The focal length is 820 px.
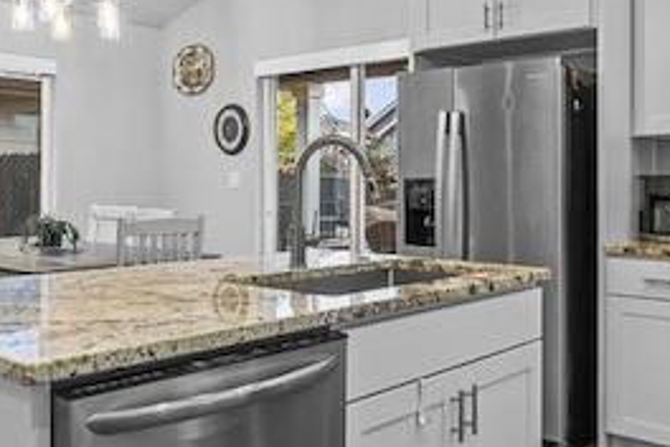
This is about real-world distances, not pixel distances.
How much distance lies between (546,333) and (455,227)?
2.02ft

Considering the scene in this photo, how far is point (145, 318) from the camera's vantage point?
1.59 m

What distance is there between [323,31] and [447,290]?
3655 mm

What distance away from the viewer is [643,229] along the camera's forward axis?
3738mm

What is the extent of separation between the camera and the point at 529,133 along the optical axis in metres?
3.50

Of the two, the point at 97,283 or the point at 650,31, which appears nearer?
the point at 97,283

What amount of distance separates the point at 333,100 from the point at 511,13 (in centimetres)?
195

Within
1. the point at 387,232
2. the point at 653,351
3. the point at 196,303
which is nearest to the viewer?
the point at 196,303

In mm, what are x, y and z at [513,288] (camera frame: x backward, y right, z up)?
(-2326, 503, -181)

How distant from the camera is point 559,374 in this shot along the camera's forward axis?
11.6 feet

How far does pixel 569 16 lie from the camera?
353 centimetres

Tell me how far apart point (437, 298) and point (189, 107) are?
4658 mm

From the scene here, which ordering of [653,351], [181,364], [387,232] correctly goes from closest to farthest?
1. [181,364]
2. [653,351]
3. [387,232]

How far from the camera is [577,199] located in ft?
11.6

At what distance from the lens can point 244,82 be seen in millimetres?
5883

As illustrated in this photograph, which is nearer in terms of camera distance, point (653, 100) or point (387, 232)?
point (653, 100)

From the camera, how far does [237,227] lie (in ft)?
19.6

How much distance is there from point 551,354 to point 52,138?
4.02m

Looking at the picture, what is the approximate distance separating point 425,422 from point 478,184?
6.16 ft

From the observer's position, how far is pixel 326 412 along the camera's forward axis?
169 centimetres

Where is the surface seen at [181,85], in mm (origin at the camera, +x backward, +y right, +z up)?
(-6328, -1194, 1078)

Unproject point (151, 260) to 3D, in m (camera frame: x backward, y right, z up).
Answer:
(-3.61, -0.81, -0.16)

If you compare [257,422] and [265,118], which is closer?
[257,422]
